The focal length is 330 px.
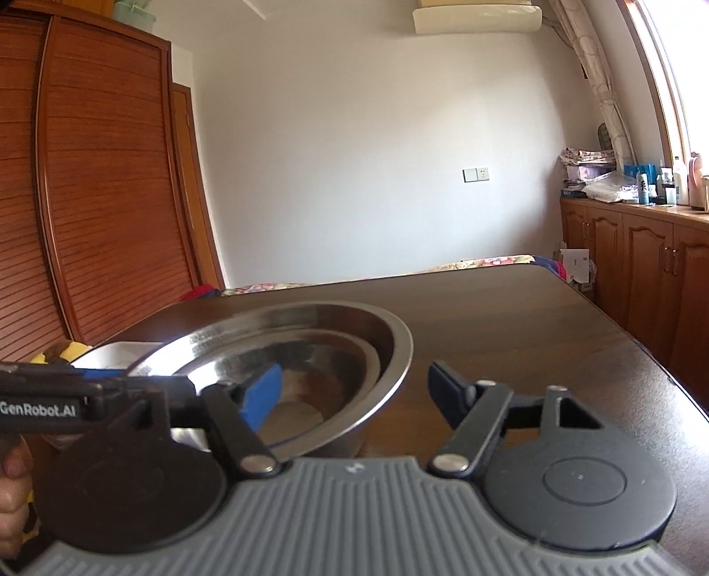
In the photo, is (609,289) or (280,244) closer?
(609,289)

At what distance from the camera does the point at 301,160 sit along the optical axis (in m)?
2.12

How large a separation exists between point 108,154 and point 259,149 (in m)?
1.38

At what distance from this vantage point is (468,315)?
1.008ft

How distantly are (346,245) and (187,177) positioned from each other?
1300 millimetres

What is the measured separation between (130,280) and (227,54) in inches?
81.62

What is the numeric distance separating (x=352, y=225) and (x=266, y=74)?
1336mm

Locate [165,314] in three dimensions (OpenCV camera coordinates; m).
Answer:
(-0.355, 0.040, 0.523)

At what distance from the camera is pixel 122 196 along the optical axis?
0.97 meters

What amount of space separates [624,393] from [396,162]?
6.842ft

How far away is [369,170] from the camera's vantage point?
206.7 cm

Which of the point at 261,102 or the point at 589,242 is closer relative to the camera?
the point at 589,242

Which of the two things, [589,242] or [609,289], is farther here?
[589,242]

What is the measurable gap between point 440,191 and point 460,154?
0.28 meters

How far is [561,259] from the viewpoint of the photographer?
1787 mm

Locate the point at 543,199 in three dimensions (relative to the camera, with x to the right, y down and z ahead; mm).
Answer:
(1234, -624, 1894)

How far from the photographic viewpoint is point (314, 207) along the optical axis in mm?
2207

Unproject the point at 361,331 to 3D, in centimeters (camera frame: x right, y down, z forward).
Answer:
(0.1, 2.1, 18.0)

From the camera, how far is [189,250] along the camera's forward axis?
135.0cm

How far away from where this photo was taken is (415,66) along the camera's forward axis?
1782mm

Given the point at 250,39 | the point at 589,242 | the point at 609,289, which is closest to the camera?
the point at 609,289

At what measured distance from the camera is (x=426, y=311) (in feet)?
1.10

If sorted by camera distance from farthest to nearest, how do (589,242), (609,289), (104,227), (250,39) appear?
(250,39) > (589,242) > (609,289) > (104,227)
